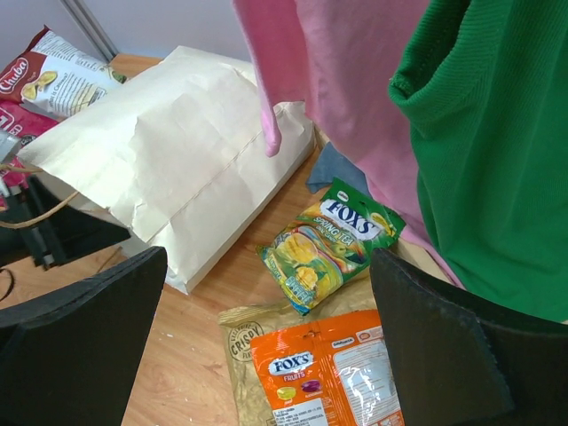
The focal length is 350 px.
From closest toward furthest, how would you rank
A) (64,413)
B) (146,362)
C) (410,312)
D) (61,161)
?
(64,413)
(410,312)
(61,161)
(146,362)

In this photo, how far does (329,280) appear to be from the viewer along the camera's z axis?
1.205 feet

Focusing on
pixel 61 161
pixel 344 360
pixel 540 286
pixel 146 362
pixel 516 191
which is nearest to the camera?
pixel 516 191

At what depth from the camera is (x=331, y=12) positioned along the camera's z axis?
230mm

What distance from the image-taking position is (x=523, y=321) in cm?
7.2

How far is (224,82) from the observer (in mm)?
446

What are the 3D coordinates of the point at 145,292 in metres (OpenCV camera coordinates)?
(-0.050, 0.030, 0.127)

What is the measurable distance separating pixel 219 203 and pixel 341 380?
0.719 feet

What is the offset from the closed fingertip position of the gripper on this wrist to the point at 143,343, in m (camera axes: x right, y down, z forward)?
(-0.044, 0.029, -0.023)

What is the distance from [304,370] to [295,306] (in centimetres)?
6.3

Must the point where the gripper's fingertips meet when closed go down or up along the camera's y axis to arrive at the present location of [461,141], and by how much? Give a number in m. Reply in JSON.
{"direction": "up", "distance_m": 0.059}

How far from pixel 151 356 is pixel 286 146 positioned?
313mm

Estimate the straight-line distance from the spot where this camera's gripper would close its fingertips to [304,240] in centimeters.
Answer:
26.7

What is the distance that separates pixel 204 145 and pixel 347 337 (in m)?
0.26

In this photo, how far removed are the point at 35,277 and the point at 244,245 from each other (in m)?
0.34

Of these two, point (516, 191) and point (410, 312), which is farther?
point (516, 191)

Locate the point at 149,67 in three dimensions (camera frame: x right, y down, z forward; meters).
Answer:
(-0.296, -0.323, 0.771)

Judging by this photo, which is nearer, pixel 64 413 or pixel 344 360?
pixel 64 413

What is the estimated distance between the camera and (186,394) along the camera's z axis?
39.3 centimetres

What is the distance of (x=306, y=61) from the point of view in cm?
26.9

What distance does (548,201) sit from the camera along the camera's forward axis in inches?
11.90

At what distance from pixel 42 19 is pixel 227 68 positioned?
0.55 m

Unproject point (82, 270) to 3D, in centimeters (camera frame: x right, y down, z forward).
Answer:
(-30.0, 9.0, 51.8)

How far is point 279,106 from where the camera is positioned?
44.9 cm

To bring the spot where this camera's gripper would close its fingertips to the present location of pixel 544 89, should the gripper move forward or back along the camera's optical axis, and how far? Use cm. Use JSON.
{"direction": "forward", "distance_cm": 2.7}

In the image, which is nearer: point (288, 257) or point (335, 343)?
point (335, 343)

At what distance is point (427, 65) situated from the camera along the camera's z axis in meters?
0.17
